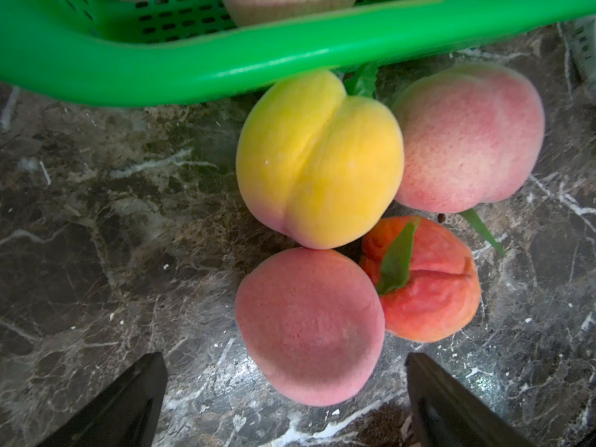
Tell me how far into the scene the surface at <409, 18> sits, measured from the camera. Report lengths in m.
0.081 meters
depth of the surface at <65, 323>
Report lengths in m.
0.136 meters
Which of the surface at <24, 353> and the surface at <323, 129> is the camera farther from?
the surface at <24, 353>
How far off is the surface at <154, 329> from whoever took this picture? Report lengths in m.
0.150 meters
